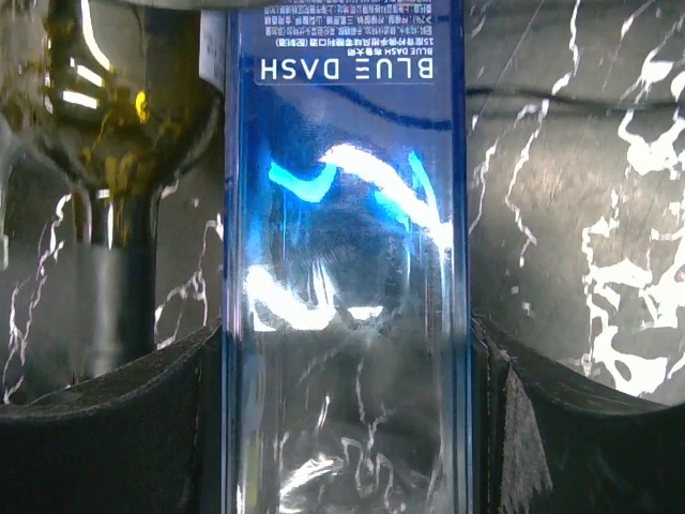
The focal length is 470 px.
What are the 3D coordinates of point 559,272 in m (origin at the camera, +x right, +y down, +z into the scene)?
(0.085, 0.006, 0.175)

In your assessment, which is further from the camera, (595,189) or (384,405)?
(595,189)

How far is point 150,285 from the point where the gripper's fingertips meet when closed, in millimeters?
85

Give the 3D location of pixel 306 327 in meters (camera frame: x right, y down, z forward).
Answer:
(-0.008, 0.017, 0.110)

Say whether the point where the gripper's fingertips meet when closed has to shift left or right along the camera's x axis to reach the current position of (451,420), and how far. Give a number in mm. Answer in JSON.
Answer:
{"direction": "right", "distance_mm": 21}

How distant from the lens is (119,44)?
0.157m

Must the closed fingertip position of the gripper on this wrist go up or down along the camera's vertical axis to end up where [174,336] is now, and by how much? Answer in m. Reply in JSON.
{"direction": "down", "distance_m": 0.021}

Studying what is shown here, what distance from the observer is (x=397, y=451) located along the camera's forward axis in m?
0.106

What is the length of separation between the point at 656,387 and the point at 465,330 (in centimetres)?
11.1

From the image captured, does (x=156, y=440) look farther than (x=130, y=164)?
No

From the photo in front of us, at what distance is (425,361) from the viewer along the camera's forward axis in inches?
4.22

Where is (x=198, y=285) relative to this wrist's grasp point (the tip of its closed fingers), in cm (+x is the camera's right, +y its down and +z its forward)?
(-7.5, -0.5, 8.5)

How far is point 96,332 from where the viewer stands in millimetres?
175

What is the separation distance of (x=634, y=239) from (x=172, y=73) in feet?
0.578

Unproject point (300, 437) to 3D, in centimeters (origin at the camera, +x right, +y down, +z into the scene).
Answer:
(-1.0, 4.2, 10.8)

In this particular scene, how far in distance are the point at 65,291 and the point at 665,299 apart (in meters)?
0.292

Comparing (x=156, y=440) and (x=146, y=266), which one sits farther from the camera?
(x=146, y=266)

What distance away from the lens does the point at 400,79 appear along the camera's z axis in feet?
0.363

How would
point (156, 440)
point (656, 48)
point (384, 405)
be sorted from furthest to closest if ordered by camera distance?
point (656, 48), point (384, 405), point (156, 440)

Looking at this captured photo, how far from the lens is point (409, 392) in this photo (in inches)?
4.20

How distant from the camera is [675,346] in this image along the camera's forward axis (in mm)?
162

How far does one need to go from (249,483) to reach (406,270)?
0.200ft

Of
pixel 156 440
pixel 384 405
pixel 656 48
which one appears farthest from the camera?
pixel 656 48

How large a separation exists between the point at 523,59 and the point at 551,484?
0.162 m

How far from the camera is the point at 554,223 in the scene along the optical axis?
0.175 m

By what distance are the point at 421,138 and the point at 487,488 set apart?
3.18 inches

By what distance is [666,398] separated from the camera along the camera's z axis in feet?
0.538
